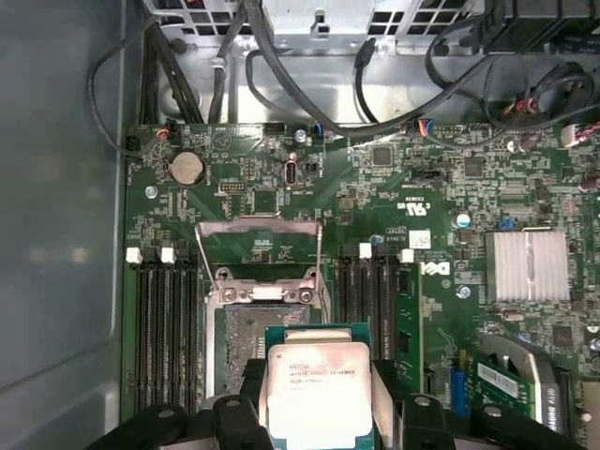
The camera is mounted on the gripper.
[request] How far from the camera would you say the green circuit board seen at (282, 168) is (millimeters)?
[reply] Roughly 235 millimeters from the viewpoint.
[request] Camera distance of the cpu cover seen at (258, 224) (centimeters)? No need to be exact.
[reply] Close to 23 centimeters.
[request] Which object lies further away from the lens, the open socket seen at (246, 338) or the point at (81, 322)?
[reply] The open socket seen at (246, 338), I'd say.
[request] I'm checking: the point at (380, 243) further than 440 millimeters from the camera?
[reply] no
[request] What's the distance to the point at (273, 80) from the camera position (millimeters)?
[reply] It's 253 millimeters away.
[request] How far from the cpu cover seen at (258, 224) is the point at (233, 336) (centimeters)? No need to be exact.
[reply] That's roughly 7 centimeters.
